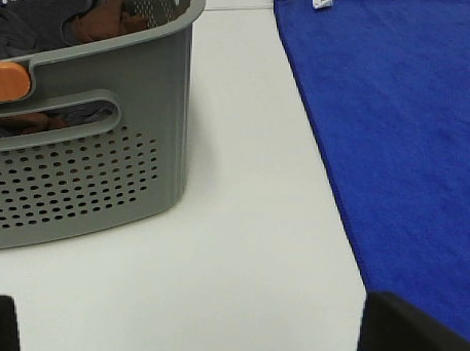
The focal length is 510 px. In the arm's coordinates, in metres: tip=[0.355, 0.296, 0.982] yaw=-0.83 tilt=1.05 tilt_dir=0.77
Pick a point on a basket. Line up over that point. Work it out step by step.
Basket: pixel (47, 169)
Spot straight below the gripper: below the image
Error right in the image ≈ -0.105 m
Error up in the image ≈ 0.199 m
Image right, in the arm's axes = (cos(yaw), sin(yaw)) = (cos(-0.83), sin(-0.83)) = (0.675, -0.738)
Image up, in the arm's axes = (-sin(yaw), cos(yaw)) = (0.738, 0.675)
Move = error right × image right + error up × image up = -0.105 × (0.675, -0.738) + 0.199 × (0.738, 0.675) = (0.076, 0.212) m
New position = tip + move = (0.355, 0.296) + (0.076, 0.212) = (0.431, 0.508) m
Distance to move = √(0.076² + 0.212²) = 0.225 m
Lined up before the move (within 0.02 m)? 0.225 ≥ 0.02, so no
